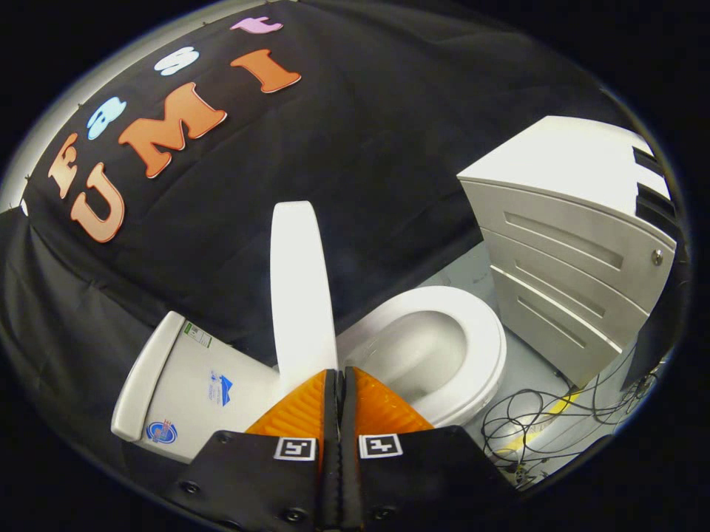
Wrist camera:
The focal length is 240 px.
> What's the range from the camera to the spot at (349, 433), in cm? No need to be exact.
7
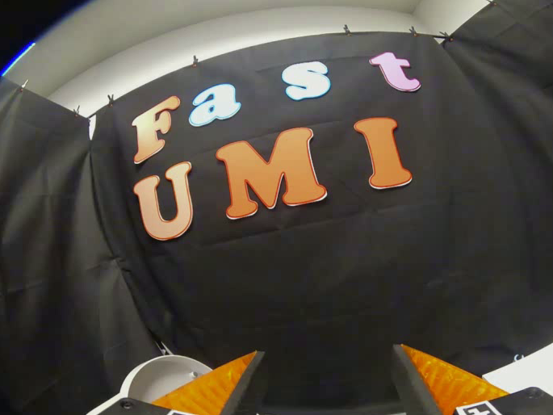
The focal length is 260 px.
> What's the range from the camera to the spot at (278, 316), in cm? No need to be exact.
92
